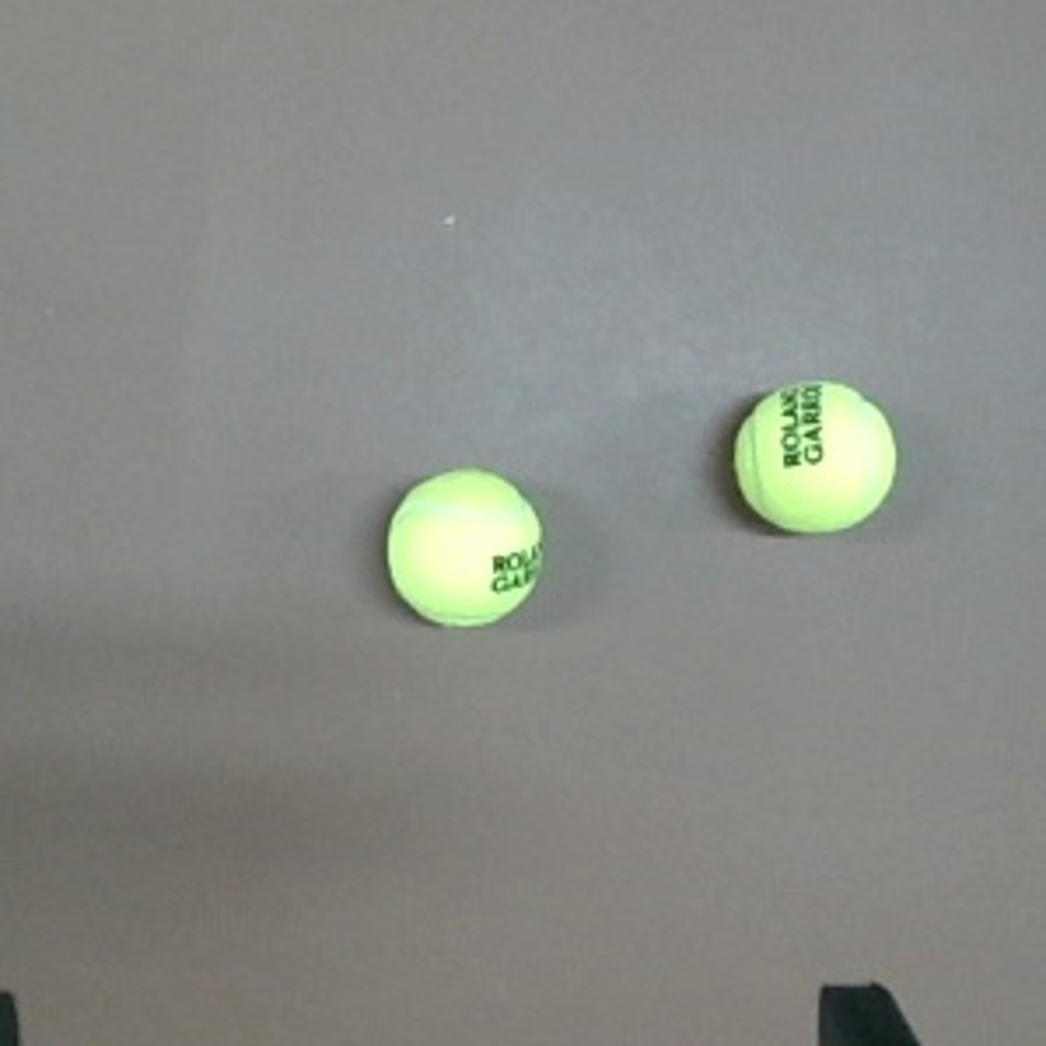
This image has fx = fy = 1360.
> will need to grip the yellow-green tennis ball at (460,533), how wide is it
6.4 centimetres
